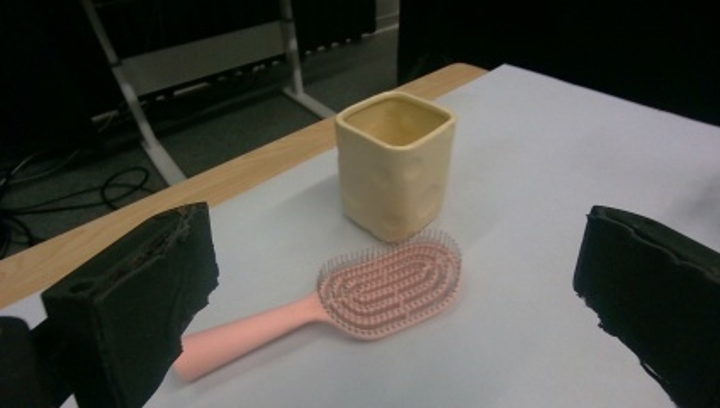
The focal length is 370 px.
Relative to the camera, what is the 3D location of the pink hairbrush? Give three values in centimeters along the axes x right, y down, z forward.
(2.1, 6.6, 29.9)
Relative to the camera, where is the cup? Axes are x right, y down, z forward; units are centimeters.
(3.2, -7.2, 35.7)
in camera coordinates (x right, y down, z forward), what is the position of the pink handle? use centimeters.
(-9.2, 9.5, 25.4)
